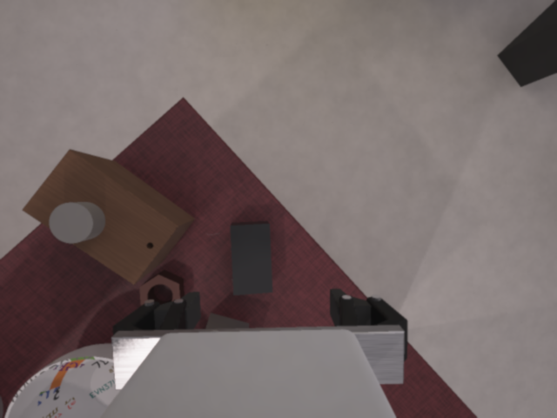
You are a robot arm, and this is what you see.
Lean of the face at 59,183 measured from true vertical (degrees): 90
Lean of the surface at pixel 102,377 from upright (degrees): 90
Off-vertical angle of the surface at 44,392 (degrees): 26
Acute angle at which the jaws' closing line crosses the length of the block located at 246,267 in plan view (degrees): 89
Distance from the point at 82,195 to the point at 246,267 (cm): 15.3
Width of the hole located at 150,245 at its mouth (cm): 0.5
